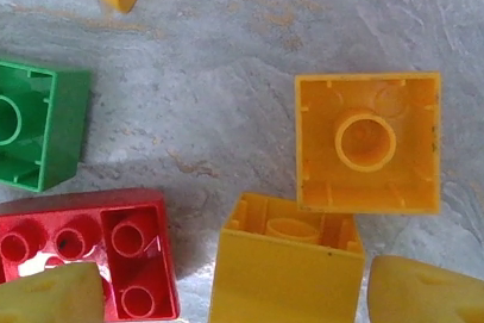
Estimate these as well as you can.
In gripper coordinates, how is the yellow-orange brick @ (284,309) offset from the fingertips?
Right 1 centimeter, down 1 centimeter and forward 0 centimeters

